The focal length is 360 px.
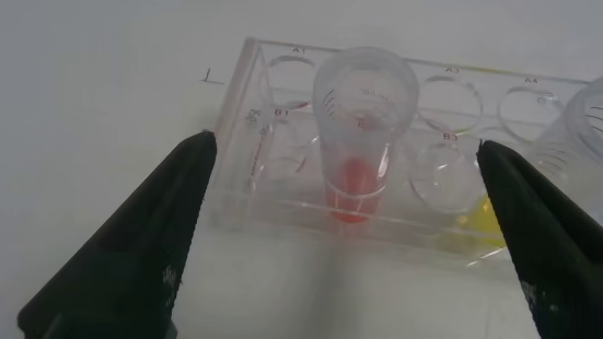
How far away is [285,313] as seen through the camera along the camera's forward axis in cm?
18.8

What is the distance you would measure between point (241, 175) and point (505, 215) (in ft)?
0.51

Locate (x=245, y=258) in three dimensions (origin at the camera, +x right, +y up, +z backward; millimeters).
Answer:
(-31, -50, -202)

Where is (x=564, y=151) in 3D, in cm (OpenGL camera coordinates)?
(8.7, 0.6, -11.3)

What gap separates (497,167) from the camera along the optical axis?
104 millimetres

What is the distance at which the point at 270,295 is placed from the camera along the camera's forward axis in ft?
0.63

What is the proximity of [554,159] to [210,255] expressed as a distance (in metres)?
0.17

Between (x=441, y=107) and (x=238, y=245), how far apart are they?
0.16m

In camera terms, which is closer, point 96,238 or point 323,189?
point 96,238

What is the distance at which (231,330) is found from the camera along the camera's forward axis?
0.19 m

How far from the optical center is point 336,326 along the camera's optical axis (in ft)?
0.60

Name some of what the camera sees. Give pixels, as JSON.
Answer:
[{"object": "yellow-liquid tube", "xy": [488, 224]}, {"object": "clear tube rack", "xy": [255, 127]}]

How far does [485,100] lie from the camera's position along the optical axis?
0.24m

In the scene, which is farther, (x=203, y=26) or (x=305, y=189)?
(x=203, y=26)

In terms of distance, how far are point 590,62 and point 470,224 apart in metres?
0.17

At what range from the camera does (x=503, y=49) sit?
254mm

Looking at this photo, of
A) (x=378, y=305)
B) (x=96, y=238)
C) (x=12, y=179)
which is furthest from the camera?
(x=12, y=179)

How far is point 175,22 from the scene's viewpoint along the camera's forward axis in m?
0.28
